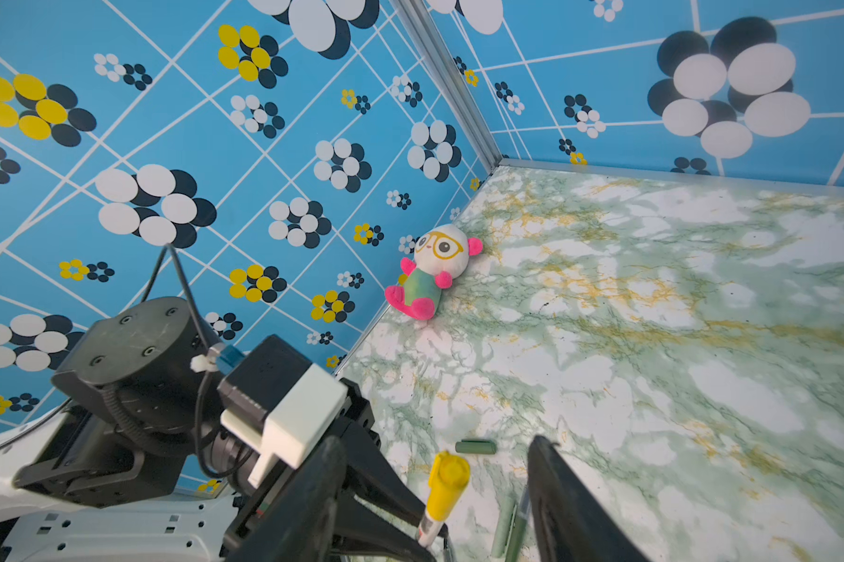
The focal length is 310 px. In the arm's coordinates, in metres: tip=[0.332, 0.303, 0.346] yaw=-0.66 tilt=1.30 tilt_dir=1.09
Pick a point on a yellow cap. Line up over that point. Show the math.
Yellow cap: at (450, 476)
Going straight down, the gripper lands at: (620, 554)
Error right in the picture ≈ -0.008 m
Error up in the picture ≈ 0.001 m
Picture right, in the arm's axes = (cos(yaw), sin(yaw)) = (cos(-0.66), sin(-0.66)) = (0.790, -0.613)
Picture up, in the arm's axes = (-sin(yaw), cos(yaw)) = (0.613, 0.790)
Move = error right · picture right + error up · picture up = -0.008 · (0.790, -0.613) + 0.001 · (0.613, 0.790) = (-0.006, 0.006) m
New position = tip + move = (0.332, 0.303) + (-0.006, 0.006) = (0.326, 0.309) m
Distance to move = √((-0.006)² + 0.006²) = 0.008 m
Lined up to begin with (within 0.02 m)? 0.008 < 0.02, so yes
